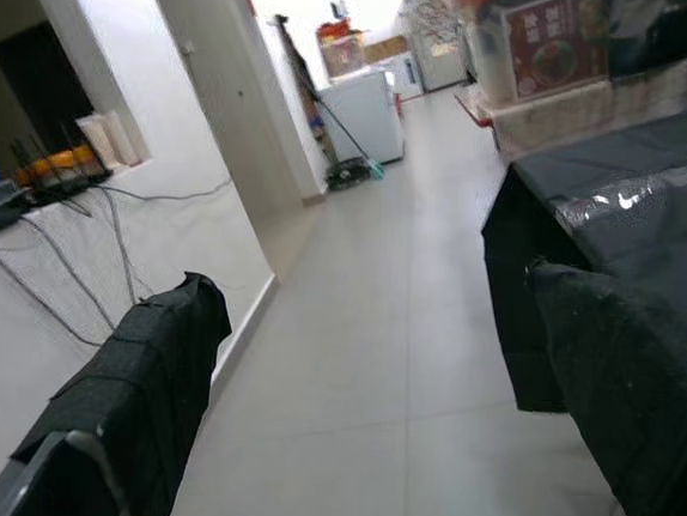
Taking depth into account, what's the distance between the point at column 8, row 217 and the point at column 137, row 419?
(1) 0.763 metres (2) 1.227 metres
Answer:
(2) 1.227 metres
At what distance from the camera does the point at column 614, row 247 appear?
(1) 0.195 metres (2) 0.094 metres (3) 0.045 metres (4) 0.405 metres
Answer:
(4) 0.405 metres
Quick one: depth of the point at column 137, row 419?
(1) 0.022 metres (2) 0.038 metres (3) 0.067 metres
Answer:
(3) 0.067 metres
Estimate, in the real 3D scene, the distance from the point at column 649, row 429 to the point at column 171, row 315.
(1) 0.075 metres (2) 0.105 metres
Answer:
(1) 0.075 metres
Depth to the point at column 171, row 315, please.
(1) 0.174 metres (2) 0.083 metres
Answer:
(2) 0.083 metres
